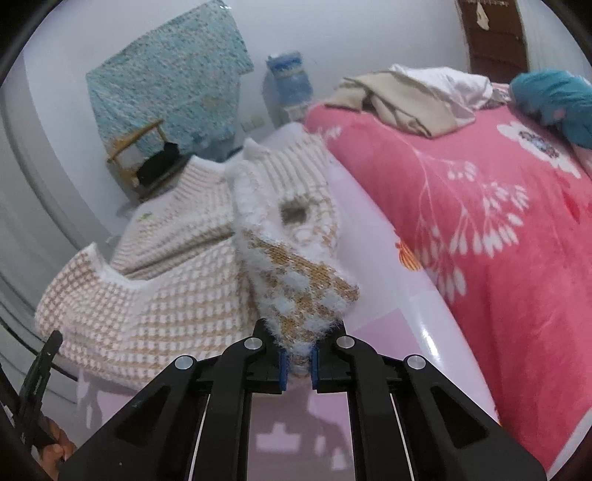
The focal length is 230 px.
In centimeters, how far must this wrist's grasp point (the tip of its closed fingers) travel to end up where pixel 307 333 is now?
4.8

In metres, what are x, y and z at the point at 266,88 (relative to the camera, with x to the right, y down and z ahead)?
(-0.264, -1.134, 1.363)

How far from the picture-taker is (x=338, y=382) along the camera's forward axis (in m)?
0.064

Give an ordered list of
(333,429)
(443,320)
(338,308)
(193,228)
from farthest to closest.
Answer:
(193,228) > (443,320) > (333,429) > (338,308)

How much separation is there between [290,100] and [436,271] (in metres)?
1.526

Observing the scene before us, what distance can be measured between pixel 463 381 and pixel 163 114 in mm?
1921

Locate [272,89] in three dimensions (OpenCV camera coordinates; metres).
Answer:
(-0.224, -1.135, 1.373)

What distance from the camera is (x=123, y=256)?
33.0 centimetres

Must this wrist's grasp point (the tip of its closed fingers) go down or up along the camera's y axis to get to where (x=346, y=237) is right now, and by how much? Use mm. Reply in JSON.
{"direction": "up", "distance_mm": 44}

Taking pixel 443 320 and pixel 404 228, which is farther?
pixel 404 228

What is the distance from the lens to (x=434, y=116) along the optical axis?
298 millimetres

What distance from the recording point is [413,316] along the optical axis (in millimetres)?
169

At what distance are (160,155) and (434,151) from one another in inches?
50.77

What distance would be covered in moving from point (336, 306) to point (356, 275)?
13.0 centimetres

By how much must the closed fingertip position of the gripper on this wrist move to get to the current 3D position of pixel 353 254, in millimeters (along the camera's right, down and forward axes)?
(50, -27, 96)

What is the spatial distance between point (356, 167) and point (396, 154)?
65mm

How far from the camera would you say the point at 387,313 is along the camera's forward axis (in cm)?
17.9

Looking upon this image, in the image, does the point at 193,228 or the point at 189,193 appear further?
the point at 189,193

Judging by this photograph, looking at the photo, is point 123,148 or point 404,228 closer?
point 404,228

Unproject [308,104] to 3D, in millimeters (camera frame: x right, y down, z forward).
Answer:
(37, -946, 1334)

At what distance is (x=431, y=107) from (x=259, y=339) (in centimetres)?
43.5

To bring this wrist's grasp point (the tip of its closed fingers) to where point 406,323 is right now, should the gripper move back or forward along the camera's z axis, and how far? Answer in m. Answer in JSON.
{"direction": "forward", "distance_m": 0.038}

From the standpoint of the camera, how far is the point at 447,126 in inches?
11.61

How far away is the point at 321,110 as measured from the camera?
0.487 meters

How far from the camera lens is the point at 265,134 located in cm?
160.4

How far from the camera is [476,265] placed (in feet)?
0.508

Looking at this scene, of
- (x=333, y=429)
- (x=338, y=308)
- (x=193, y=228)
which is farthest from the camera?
(x=193, y=228)
